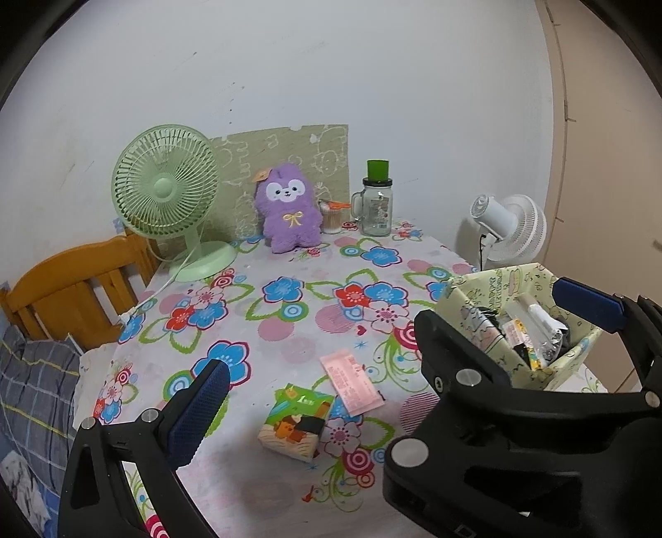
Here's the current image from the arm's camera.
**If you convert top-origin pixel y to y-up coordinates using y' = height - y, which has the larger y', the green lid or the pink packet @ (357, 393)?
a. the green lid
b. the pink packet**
a

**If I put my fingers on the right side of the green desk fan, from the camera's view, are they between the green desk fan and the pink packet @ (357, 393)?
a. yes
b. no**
a

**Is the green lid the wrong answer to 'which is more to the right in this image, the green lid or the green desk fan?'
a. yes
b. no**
b

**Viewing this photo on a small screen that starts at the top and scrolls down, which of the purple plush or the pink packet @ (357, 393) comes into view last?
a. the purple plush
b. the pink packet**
b

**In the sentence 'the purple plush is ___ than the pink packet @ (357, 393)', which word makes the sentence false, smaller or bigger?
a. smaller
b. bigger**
a

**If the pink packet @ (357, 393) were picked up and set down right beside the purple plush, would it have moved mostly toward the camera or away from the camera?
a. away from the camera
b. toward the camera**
a

